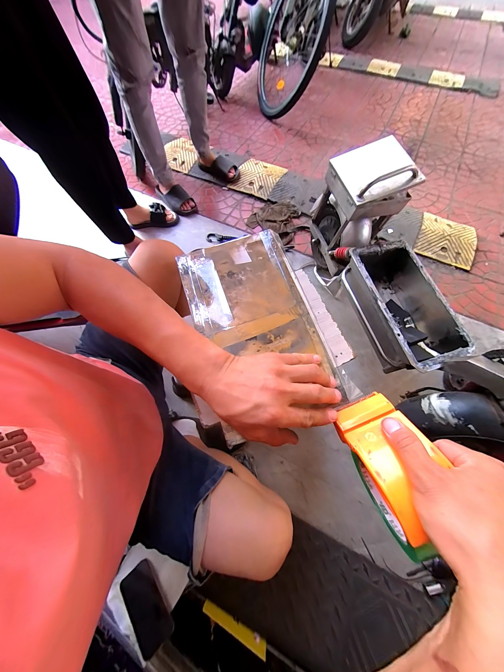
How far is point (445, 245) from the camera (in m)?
1.02
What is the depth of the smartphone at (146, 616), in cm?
54.7
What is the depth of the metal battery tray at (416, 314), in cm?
67.5
